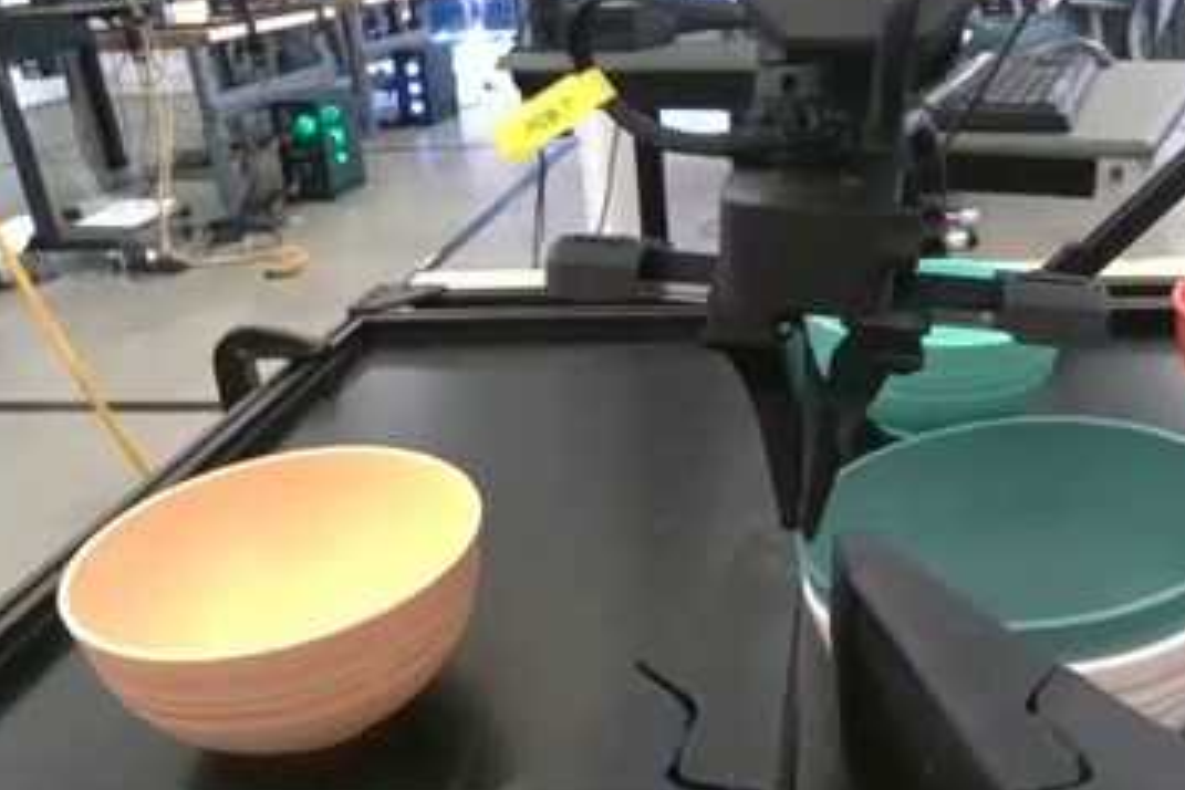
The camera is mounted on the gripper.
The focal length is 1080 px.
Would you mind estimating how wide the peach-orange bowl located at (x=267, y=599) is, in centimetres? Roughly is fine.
14 cm
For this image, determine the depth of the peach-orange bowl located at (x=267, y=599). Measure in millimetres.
455 mm
